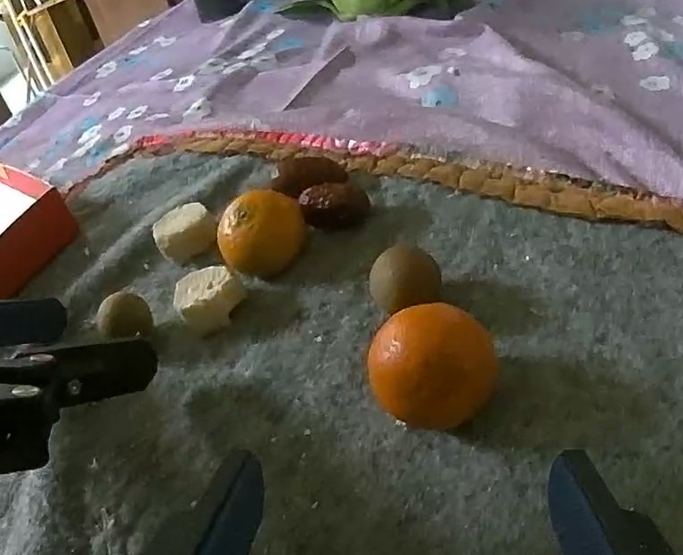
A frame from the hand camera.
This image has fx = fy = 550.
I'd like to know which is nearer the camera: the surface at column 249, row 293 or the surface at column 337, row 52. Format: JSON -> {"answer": "surface at column 249, row 293"}
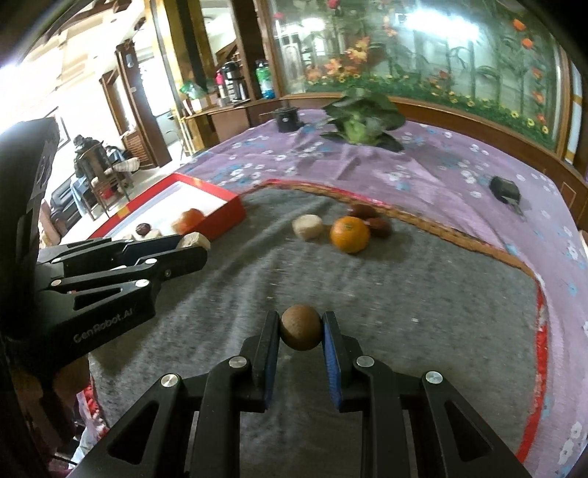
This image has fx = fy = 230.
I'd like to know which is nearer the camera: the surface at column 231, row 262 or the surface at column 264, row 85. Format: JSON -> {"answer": "surface at column 231, row 262"}
